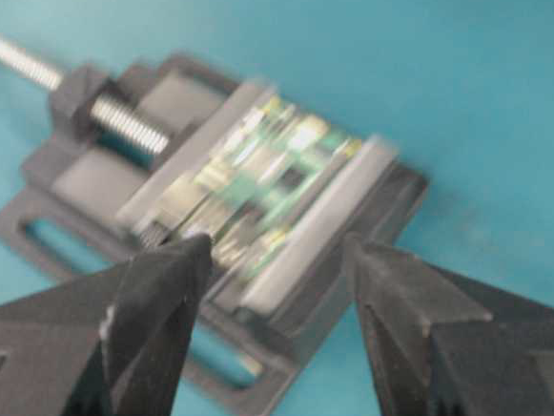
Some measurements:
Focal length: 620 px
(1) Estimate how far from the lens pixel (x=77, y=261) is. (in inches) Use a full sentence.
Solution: The distance between the lens and pixel (x=77, y=261) is 13.5 inches.
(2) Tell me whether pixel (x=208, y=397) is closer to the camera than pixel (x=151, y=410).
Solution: no
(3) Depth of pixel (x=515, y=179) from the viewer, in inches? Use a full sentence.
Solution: From the viewpoint of this photo, pixel (x=515, y=179) is 13.8 inches away.
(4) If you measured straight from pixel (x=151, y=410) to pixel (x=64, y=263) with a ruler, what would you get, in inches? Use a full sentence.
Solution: distance from pixel (x=151, y=410) to pixel (x=64, y=263) is roughly 9.5 inches
